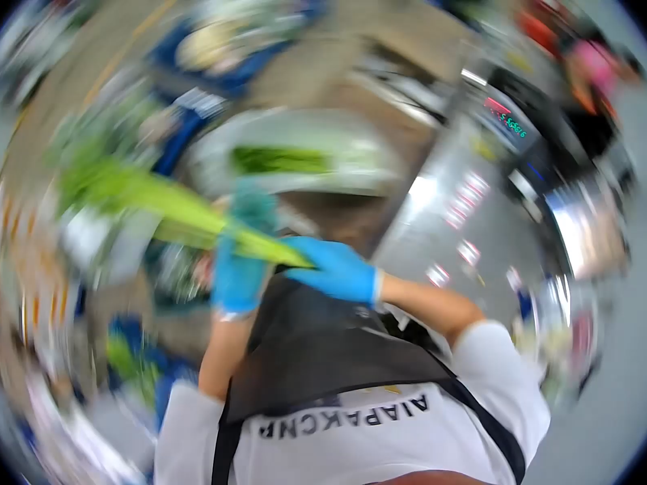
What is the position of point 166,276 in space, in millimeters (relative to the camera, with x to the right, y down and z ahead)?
(-903, 201, 1222)

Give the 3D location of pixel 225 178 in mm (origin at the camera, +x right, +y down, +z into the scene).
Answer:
(-207, -136, 488)

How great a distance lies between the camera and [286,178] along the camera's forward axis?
699 mm

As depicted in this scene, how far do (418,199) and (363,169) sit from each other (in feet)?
0.578

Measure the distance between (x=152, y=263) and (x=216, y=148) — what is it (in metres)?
1.120

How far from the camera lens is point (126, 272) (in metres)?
1.273

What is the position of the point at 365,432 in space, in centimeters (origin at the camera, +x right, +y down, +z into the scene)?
(3.7, 16.7, 17.0)

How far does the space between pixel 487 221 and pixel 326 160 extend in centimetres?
53.7

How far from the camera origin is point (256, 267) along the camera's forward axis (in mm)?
321

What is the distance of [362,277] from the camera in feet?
1.028

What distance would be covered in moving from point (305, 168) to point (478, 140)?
0.582 meters

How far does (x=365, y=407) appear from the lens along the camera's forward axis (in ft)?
0.678

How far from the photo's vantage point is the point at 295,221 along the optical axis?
101.3cm

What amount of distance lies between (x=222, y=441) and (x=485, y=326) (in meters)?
0.362

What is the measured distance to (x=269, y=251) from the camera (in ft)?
1.063

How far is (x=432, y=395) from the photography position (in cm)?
20.6

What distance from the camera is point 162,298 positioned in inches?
49.98
